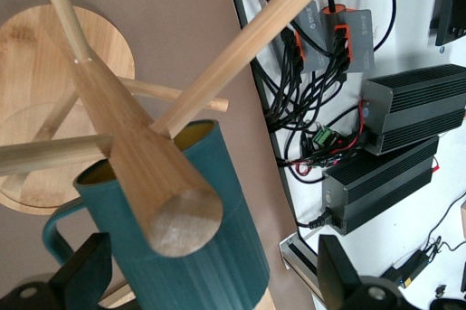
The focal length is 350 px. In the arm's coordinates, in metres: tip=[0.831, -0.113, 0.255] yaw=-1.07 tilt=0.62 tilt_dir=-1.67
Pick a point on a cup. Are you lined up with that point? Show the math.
Cup: pixel (198, 294)
Going straight down, the gripper lands at: (214, 254)
Gap right in the picture ≈ -0.010 m
Gap up in the picture ≈ -0.017 m
Picture right, in the arm's axes = (cos(yaw), sin(yaw)) = (cos(-1.07), sin(-1.07)) = (0.480, -0.877)
Picture up, in the arm's axes = (-sin(yaw), cos(yaw)) = (0.877, 0.480)
Move = gap right × picture right + gap up × picture up = -0.010 × (0.480, -0.877) + (-0.017) × (0.877, 0.480) = (-0.020, 0.001) m
Goal = tip + move = (0.831, -0.113) + (-0.020, 0.001) = (0.811, -0.112) m
Length of the move = √((-0.020)² + 0.001²) = 0.02002 m
Lined up (within 0.02 m)? 0.02002 ≥ 0.02, so no
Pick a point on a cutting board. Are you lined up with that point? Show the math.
Cutting board: pixel (25, 77)
Going straight down, the gripper lands at: (214, 254)
Gap right in the picture ≈ -0.061 m
Gap up in the picture ≈ 0.036 m
Picture right, in the arm's axes = (cos(yaw), sin(yaw)) = (cos(-1.07), sin(-1.07)) = (0.480, -0.877)
Picture up, in the arm's axes = (-sin(yaw), cos(yaw)) = (0.877, 0.480)
Move = gap right × picture right + gap up × picture up = -0.061 × (0.480, -0.877) + 0.036 × (0.877, 0.480) = (0.002, 0.071) m
Goal = tip + move = (0.831, -0.113) + (0.002, 0.071) = (0.833, -0.042) m
Length of the move = √(0.002² + 0.071²) = 0.071 m
Lined up (within 0.02 m)? 0.071 ≥ 0.02, so no
